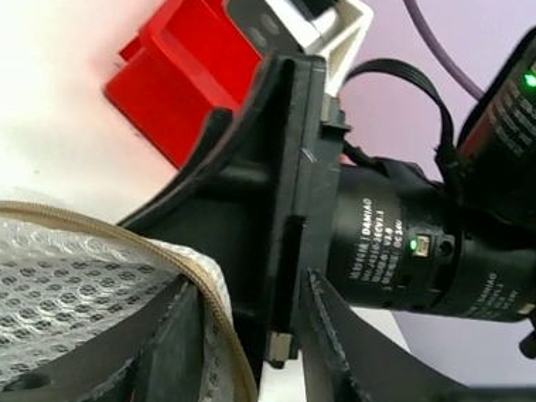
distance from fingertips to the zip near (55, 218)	6 centimetres
